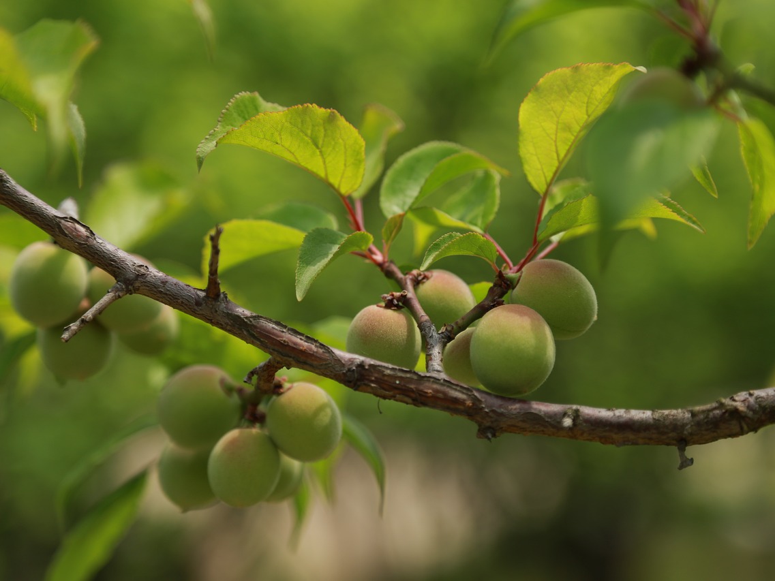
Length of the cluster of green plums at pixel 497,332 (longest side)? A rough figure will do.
7 cm
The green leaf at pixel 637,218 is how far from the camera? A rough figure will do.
33 cm
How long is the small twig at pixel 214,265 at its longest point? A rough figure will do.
2 cm
